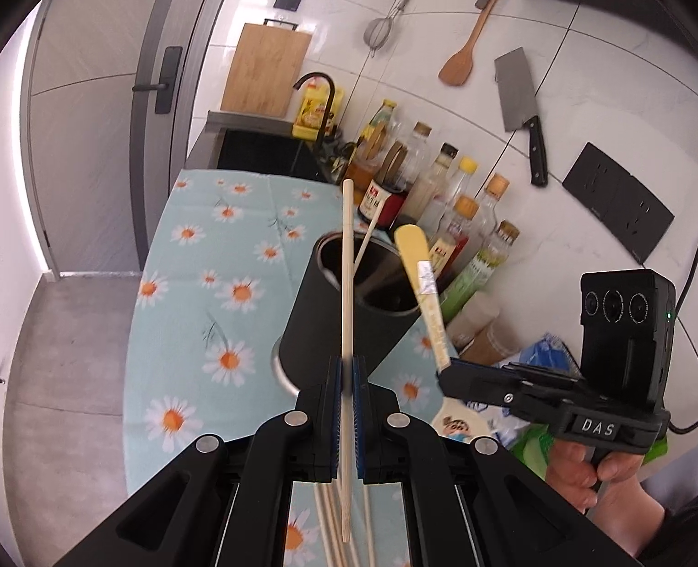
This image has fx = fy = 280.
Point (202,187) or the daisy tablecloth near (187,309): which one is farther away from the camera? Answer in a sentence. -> When point (202,187) and the daisy tablecloth near (187,309) are compared by camera distance, the farther is point (202,187).
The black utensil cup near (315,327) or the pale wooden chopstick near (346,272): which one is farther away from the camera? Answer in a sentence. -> When the black utensil cup near (315,327) and the pale wooden chopstick near (346,272) are compared by camera distance, the farther is the black utensil cup.
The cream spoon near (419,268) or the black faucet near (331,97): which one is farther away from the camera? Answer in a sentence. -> When the cream spoon near (419,268) and the black faucet near (331,97) are compared by camera distance, the farther is the black faucet.
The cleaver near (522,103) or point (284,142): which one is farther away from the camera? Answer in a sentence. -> When the cleaver near (522,103) and point (284,142) are compared by camera distance, the farther is point (284,142).
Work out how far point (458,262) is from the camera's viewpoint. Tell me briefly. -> Measured from the camera, point (458,262) is 48.4 centimeters away.
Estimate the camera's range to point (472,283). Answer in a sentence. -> Seen from the camera, point (472,283) lies at a depth of 43.2 centimeters.
